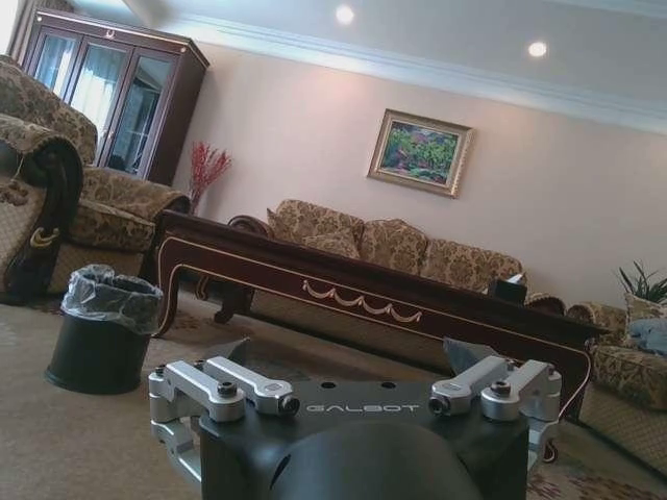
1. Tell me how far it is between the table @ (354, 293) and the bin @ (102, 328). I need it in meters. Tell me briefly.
I'd say 0.8 metres.
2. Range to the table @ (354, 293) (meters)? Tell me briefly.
About 1.5 metres from the camera.
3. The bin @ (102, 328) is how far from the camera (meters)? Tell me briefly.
I'd estimate 1.0 metres.
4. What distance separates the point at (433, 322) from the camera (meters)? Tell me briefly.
The depth is 1.5 metres.
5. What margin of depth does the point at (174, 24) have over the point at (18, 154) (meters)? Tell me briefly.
Roughly 2.6 metres.
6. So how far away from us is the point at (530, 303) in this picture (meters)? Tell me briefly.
Roughly 2.4 metres.
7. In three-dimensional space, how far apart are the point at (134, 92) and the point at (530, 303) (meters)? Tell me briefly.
Around 3.6 metres, point to point.
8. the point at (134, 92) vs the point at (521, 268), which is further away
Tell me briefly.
The point at (134, 92) is more distant.
